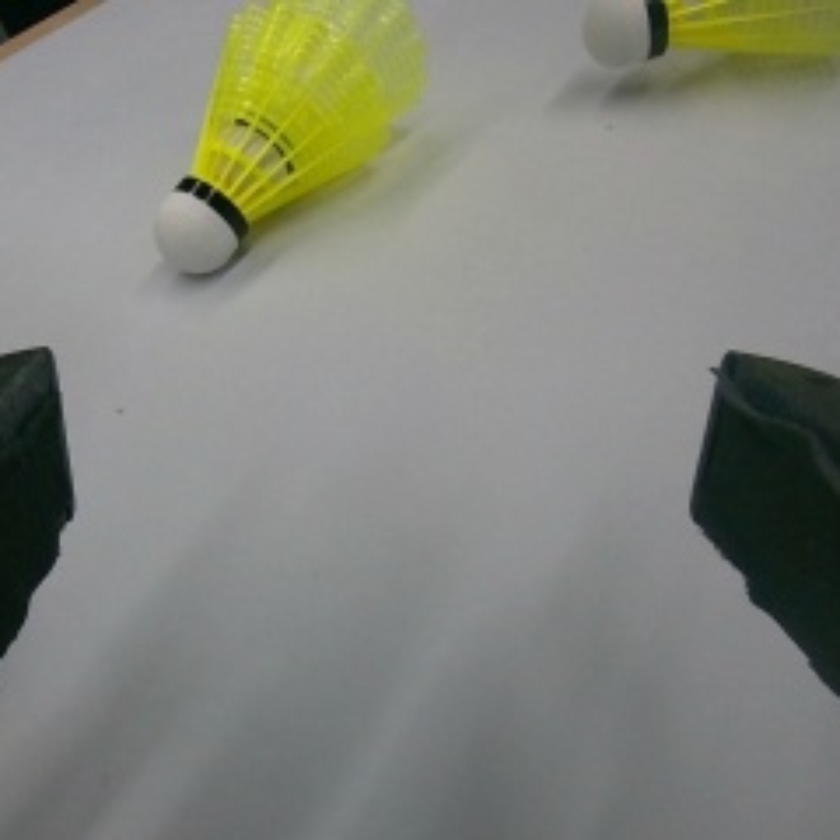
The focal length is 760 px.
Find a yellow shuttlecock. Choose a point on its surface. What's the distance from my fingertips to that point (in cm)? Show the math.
Where the fingertips would meet: pixel (401, 463), depth ≈ 11.2 cm
Yellow shuttlecock: pixel (320, 78), depth ≈ 24.3 cm
Forward = object depth − fingertip depth = 24.3 − 11.2 = 13.1 cm
Right of the fingertips ≈ -1.3 cm
Down from the fingertips ≈ -11.6 cm
Distance = √(forward² + right² + down²) = √(13.1² + (-1.3)² + (-11.6)²) = 17.5 cm
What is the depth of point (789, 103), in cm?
25.2
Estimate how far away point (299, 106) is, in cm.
24.2
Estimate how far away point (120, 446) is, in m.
0.20
